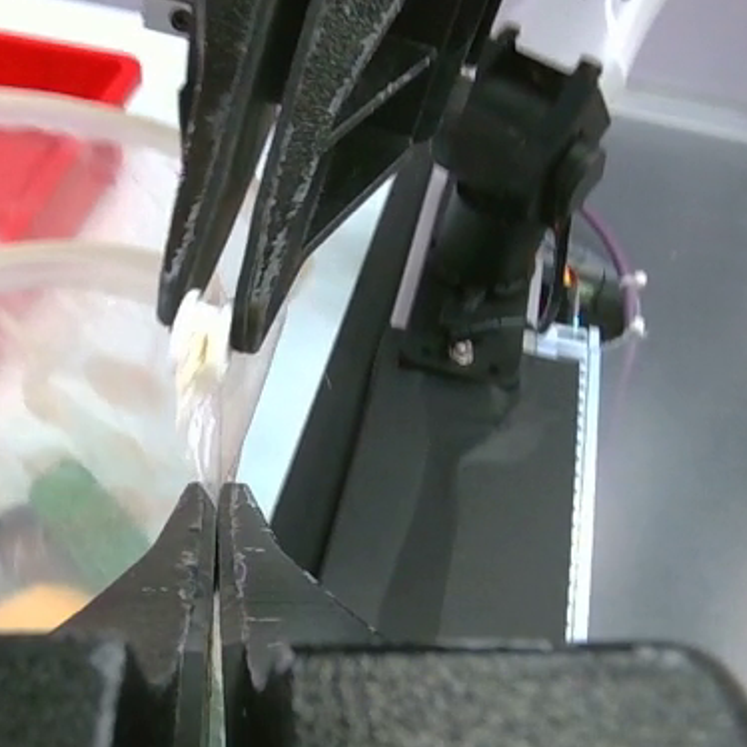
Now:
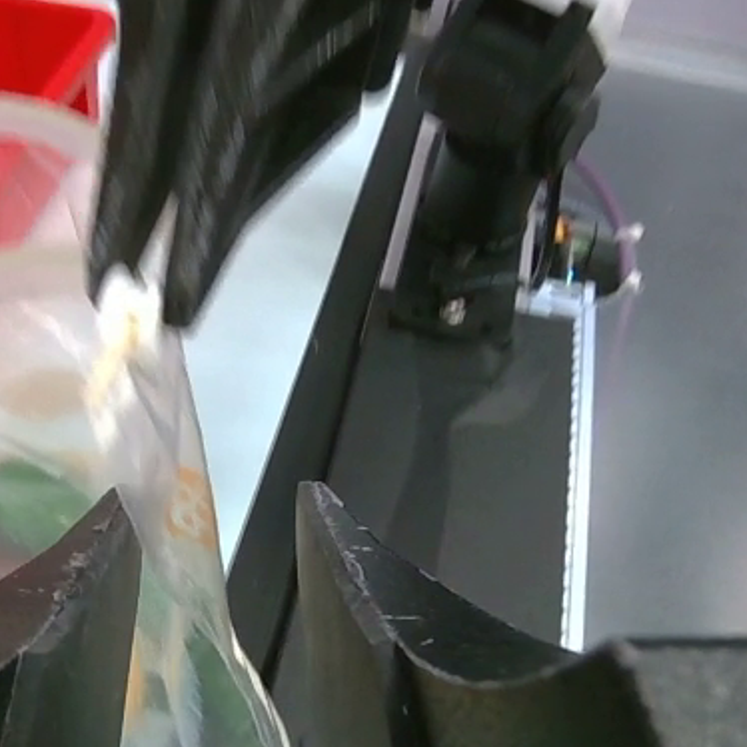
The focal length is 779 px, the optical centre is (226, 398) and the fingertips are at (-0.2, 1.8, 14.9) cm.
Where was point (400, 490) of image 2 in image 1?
[408, 524]
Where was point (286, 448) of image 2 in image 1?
[299, 481]
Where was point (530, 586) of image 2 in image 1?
[533, 620]
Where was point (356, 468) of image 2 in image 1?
[365, 502]
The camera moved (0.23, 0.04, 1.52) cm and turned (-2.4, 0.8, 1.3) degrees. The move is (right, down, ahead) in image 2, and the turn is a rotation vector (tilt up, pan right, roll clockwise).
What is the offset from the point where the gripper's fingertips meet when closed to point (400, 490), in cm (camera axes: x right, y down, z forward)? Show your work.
In image 1: (408, 524)
Lens distortion: small
Corrected for the turn = (408, 524) rotated by (2.4, -0.8, -1.3) degrees = (398, 486)
Shift in y = 486 − 490 = -4 px, too small to triangulate
Estimated depth ≈ 38.9 cm
Right of the camera = (x − centre x) × depth / focal length = (400 − 226) × 38.9 / 779 = 8.7 cm
Down from the camera = (y − centre y) × depth / focal length = (490 − 398) × 38.9 / 779 = 4.6 cm
From the fingertips = (right, down, depth) − fingertips = (8.7, 4.6, 38.9) − (-0.2, 1.8, 14.9) = (8.9, 2.8, 24.0) cm
Between the fingers? no
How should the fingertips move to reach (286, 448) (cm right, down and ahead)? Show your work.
In image 1: (299, 481)
Lens distortion: small
Corrected for the turn = (299, 481) rotated by (2.4, -0.8, -1.3) degrees = (289, 447)
Shift in x = 289 − 286 = 3 px, too small to triangulate
Estimated depth ≈ 40.7 cm
Right of the camera = (x − centre x) × depth / focal length = (286 − 226) × 40.7 / 779 = 3.1 cm
Down from the camera = (y − centre y) × depth / focal length = (448 − 398) × 40.7 / 779 = 2.6 cm
From the fingertips = (right, down, depth) − fingertips = (3.1, 2.6, 40.7) − (-0.2, 1.8, 14.9) = (3.3, 0.8, 25.8) cm
Between the fingers? no
